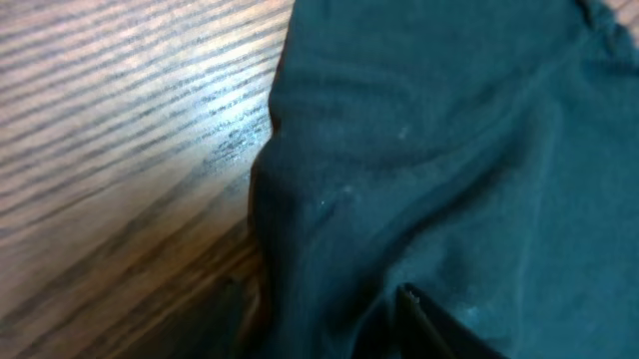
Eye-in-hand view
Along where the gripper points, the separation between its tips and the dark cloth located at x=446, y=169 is 49 millimetres.
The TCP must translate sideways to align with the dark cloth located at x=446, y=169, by 52 millimetres to the right.
